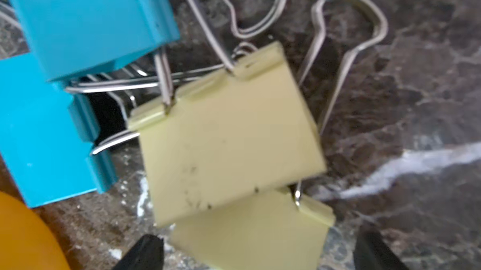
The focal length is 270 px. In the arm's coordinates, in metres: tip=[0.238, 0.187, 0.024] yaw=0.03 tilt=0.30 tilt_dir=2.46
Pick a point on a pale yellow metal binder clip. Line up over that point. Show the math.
Pale yellow metal binder clip: at (258, 238)
Going straight down, the gripper lands at: (255, 250)
Gap right in the picture ≈ 0.001 m
Gap up in the picture ≈ 0.006 m
Picture right, in the arm's axes = (cos(yaw), sin(yaw)) = (cos(0.03), sin(0.03)) = (1.000, 0.030)
Picture up, in the arm's axes = (-sin(yaw), cos(yaw)) = (-0.030, 1.000)
Move = gap right · picture right + gap up · picture up = 0.001 · (1.000, 0.030) + 0.006 · (-0.030, 1.000) = (0.001, 0.006) m
Goal = tip + move = (0.238, 0.187) + (0.001, 0.006) = (0.239, 0.193) m
Length of the move = √(0.001² + 0.006²) = 0.006 m
Lined up to begin with (within 0.02 m)? 0.006 < 0.02, so yes
